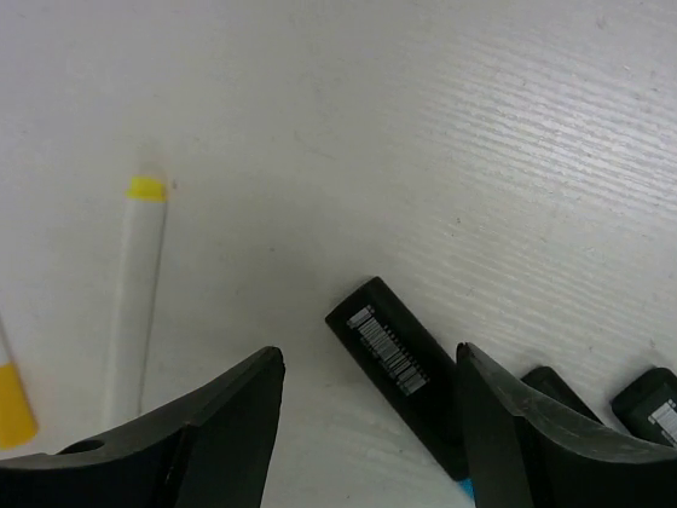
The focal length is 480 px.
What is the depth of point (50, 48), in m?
0.16
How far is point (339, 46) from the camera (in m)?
0.15
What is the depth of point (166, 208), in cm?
16.4
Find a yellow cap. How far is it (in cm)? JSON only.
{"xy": [16, 423], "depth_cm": 17.8}
